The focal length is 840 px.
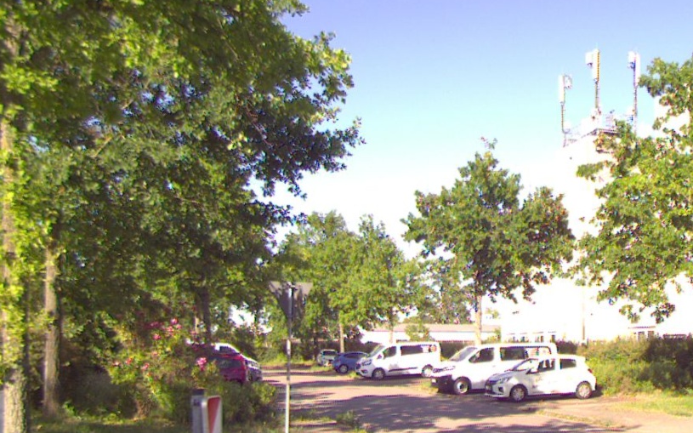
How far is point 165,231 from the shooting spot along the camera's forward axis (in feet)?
45.7

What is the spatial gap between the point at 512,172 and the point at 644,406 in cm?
1527

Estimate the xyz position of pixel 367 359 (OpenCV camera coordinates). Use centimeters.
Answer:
(126, 764, 4651)

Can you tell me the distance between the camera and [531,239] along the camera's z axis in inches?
1302

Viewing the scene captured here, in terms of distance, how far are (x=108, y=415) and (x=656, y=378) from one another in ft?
60.6

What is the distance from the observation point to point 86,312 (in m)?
23.0

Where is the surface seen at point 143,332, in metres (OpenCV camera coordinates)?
(-4.26, 2.39, 18.30)

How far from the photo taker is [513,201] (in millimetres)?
34652

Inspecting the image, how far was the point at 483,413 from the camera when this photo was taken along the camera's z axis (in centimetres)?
2005

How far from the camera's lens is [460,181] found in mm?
36634

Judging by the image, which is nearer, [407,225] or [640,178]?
[640,178]

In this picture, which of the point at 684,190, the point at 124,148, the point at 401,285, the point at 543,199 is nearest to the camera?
the point at 124,148

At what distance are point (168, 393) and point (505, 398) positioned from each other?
13.5 m

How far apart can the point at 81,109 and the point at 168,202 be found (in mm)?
9552

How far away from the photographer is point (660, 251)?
70.1 ft

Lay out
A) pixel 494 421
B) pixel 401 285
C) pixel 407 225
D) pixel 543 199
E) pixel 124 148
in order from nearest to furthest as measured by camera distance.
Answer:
1. pixel 124 148
2. pixel 494 421
3. pixel 543 199
4. pixel 407 225
5. pixel 401 285

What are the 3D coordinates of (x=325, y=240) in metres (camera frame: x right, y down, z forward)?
(-1.45, 1.80, 65.72)

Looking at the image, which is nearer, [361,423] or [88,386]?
[361,423]

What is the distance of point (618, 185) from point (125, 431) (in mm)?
15176

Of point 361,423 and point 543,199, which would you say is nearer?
point 361,423

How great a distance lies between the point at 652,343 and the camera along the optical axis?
30946 millimetres

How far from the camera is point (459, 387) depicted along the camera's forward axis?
104 feet

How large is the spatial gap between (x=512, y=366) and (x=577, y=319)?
36.7 metres
